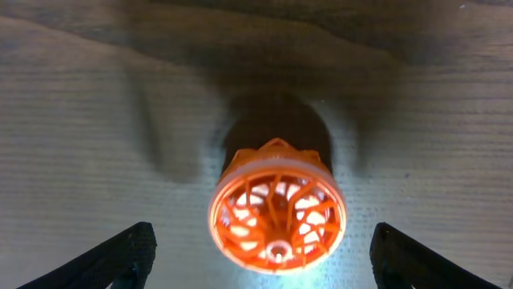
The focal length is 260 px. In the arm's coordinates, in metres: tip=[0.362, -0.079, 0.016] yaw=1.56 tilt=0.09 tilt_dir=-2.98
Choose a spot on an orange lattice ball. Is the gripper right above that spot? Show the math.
Orange lattice ball: at (277, 205)
Going straight down, the gripper lands at: (255, 237)
Gap right in the picture ~ 0.008 m
Gap up in the picture ~ 0.015 m
Picture right, in the arm's axes = (cos(yaw), sin(yaw)) = (cos(1.56), sin(1.56)) = (0.011, 1.000)
Picture up, in the arm's axes = (-sin(yaw), cos(yaw)) = (-1.000, 0.011)
Move = gap right * picture right + gap up * picture up = 0.008 * (0.011, 1.000) + 0.015 * (-1.000, 0.011) = (-0.015, 0.008) m
Goal = tip + move = (0.362, -0.079) + (-0.015, 0.008) = (0.347, -0.071) m
Distance to move = sqrt((-0.015)**2 + 0.008**2) = 0.017 m
Lined up (within 0.02 m)? 0.017 < 0.02, so yes
